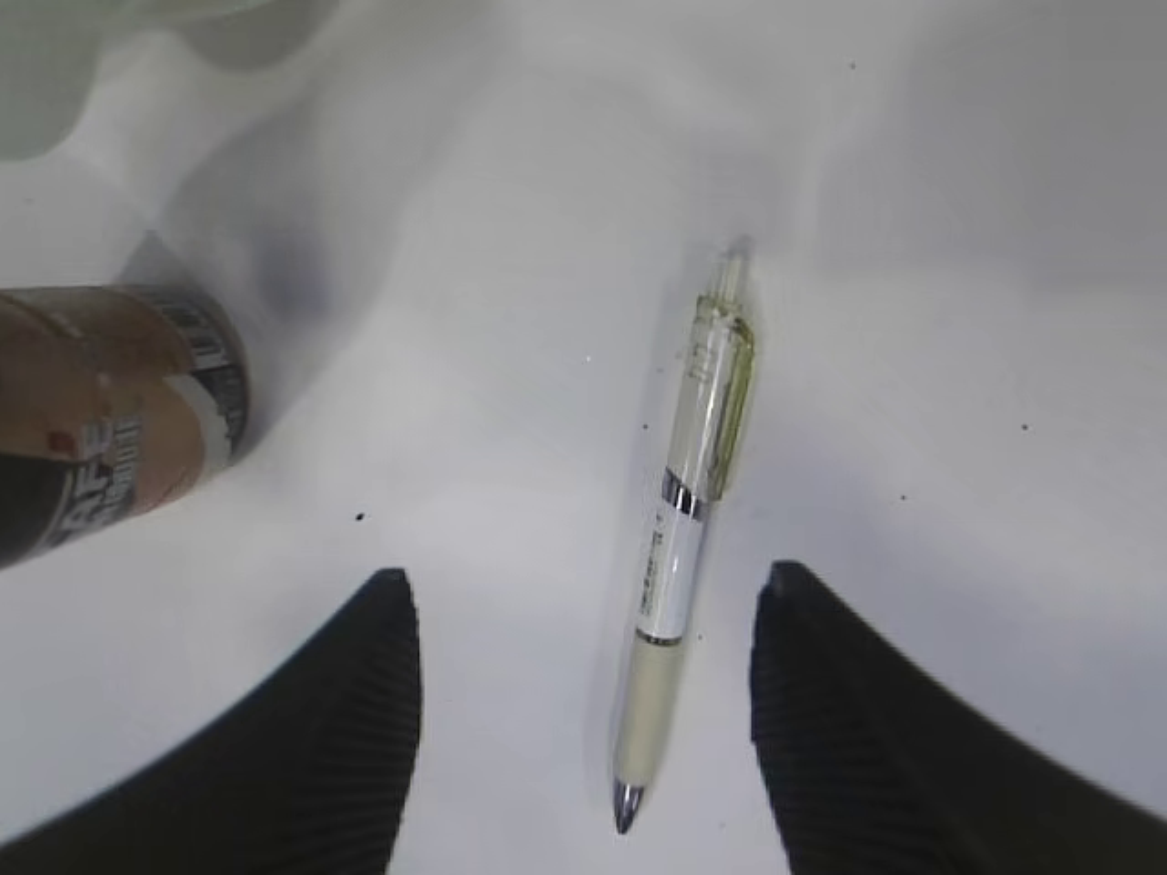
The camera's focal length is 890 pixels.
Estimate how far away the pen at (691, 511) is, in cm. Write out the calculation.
True size ≈ 14.6 cm
Opposite edges: (634, 818), (740, 249)
Size in the image = √((740 − 634)² + (818 − 249)²) = 579 px
Distance from the camera = focal length × true size / size in the image = 890 × 14.6 / 579 = 22.4 cm
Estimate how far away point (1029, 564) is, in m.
0.21
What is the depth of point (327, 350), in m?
0.24
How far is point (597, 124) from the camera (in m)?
0.22
